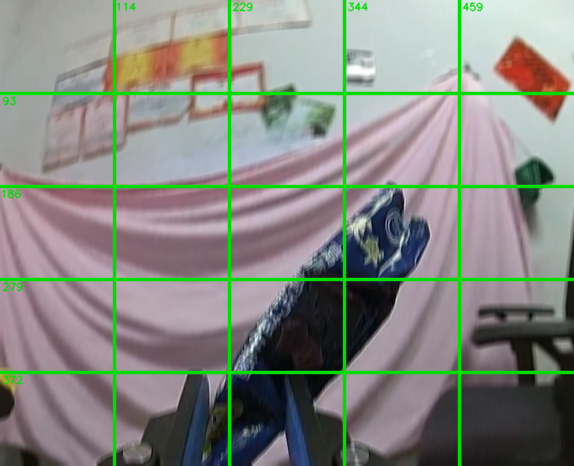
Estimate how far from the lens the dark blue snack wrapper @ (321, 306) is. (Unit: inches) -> The image puts the dark blue snack wrapper @ (321, 306) at a depth of 4.2 in.
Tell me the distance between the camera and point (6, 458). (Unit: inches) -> Point (6, 458) appears at a camera distance of 39.1 in.
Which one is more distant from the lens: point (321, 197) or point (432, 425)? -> Between point (321, 197) and point (432, 425), the object deeper in the scene is point (321, 197).
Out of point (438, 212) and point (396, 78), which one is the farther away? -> Comparing point (438, 212) with point (396, 78), the object at greater depth is point (396, 78).
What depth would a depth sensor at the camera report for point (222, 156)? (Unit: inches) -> The image puts point (222, 156) at a depth of 47.4 in.
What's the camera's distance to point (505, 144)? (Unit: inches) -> Point (505, 144) lies at roughly 42.4 in from the camera.
